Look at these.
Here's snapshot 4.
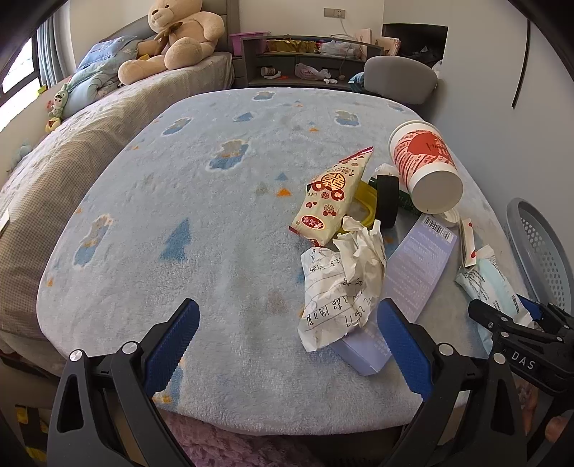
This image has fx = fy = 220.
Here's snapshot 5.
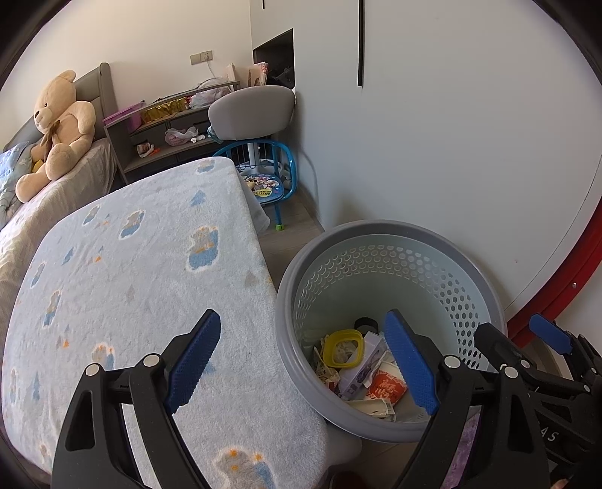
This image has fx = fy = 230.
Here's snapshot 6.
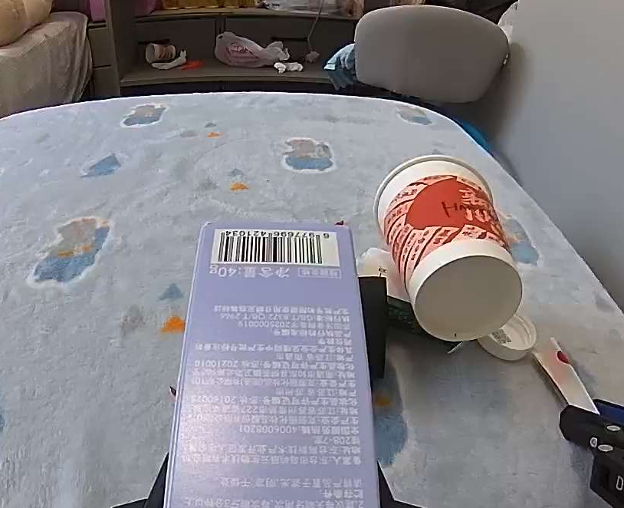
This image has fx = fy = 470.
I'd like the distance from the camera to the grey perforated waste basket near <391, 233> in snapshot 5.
0.301 m

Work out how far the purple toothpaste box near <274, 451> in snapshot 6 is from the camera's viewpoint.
0.088 m

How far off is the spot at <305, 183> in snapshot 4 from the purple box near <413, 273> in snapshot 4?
0.156 m

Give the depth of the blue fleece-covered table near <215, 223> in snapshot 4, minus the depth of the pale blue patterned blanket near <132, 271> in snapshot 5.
-0.066 m

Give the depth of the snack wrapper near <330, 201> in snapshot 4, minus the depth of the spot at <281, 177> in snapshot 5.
-0.958 m

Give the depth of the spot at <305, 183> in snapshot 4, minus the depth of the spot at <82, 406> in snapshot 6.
0.044 m

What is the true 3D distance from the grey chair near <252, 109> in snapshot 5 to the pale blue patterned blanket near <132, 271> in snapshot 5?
0.758 m

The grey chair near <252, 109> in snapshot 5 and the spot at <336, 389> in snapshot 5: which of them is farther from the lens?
the grey chair near <252, 109> in snapshot 5

